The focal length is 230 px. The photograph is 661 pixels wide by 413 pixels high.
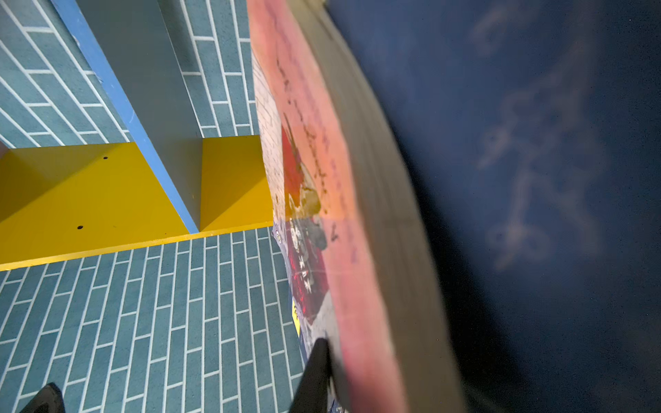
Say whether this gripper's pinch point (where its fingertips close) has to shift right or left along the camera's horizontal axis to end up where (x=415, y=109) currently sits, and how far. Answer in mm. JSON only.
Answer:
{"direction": "right", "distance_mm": 17}

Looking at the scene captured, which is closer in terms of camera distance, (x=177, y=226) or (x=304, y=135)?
(x=304, y=135)

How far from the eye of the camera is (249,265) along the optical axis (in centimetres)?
75.0

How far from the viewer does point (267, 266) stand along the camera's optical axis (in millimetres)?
756

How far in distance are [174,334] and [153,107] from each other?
0.610m

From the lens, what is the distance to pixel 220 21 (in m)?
0.443

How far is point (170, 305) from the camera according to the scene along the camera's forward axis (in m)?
0.655

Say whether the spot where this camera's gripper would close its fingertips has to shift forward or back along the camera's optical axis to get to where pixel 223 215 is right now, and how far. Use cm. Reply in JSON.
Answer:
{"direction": "forward", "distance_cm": 24.1}

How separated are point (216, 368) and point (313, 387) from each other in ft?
2.245

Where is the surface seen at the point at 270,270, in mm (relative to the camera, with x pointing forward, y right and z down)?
(751, -212, 164)

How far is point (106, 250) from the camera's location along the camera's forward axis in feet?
0.955

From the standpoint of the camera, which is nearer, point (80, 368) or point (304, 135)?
point (304, 135)

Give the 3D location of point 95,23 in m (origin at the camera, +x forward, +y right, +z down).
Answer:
(0.154, -0.158, -0.119)

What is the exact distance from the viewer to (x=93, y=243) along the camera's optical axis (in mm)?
290

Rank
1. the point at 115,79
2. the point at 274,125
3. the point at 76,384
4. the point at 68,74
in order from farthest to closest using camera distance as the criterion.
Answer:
the point at 76,384 → the point at 68,74 → the point at 115,79 → the point at 274,125

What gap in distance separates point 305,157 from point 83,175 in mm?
460

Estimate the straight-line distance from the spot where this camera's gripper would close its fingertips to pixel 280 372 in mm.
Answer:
631

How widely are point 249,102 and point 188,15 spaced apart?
0.182 metres

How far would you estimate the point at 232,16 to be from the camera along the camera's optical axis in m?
0.443

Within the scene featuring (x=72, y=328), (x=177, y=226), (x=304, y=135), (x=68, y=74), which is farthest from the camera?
(x=72, y=328)

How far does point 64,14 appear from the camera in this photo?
140mm

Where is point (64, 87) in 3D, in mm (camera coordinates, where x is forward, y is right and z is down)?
(453, -526, -235)

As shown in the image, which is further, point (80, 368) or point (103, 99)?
point (80, 368)

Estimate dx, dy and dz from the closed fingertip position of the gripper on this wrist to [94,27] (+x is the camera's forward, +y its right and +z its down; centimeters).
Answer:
(5.8, -15.6, -16.6)

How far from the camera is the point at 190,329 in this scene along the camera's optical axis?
2.075 feet

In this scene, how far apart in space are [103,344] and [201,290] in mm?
235

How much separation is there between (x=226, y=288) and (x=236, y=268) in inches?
2.42
